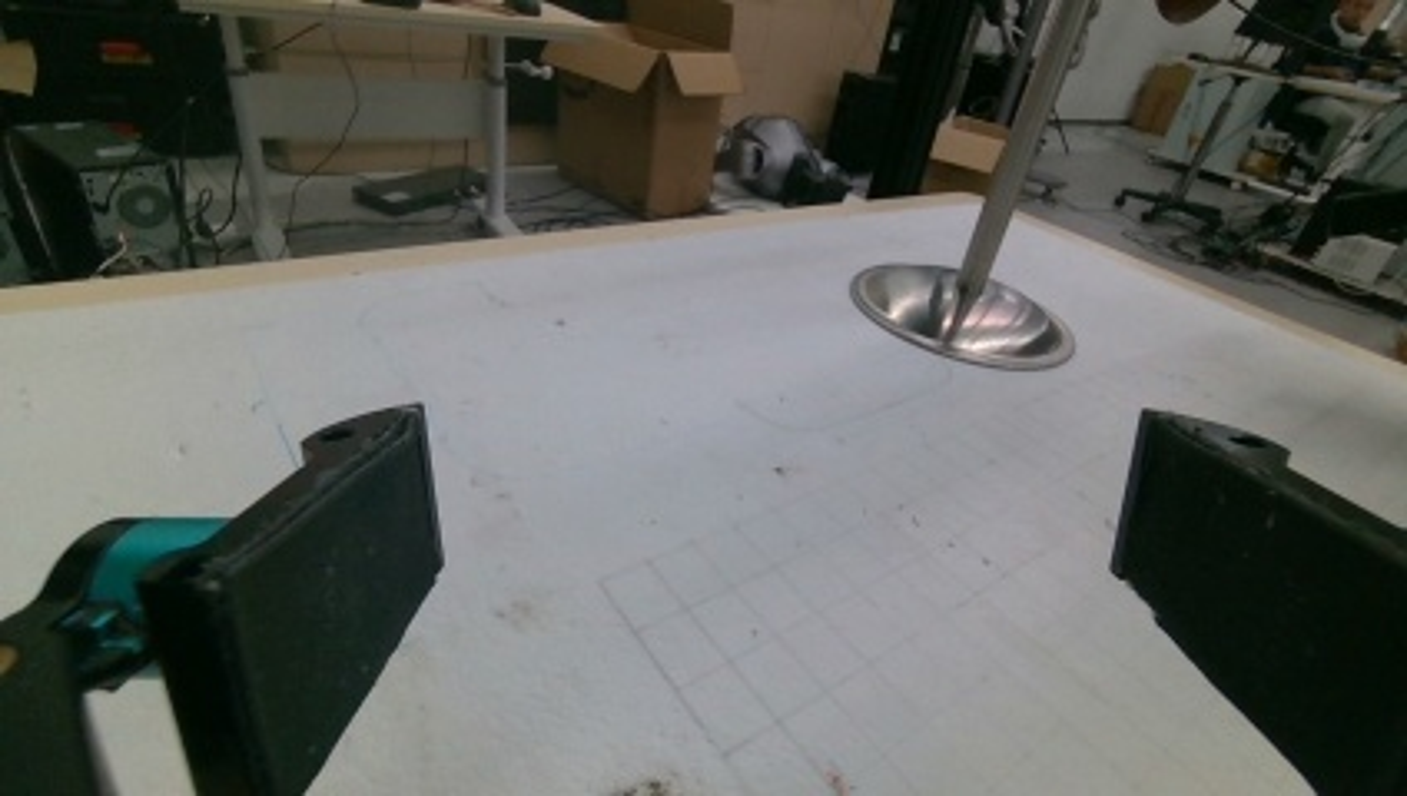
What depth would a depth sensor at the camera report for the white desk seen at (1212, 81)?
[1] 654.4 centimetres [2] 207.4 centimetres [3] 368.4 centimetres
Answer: [3] 368.4 centimetres
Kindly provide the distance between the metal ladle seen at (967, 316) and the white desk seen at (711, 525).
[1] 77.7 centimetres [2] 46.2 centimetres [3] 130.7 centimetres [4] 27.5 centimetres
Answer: [4] 27.5 centimetres
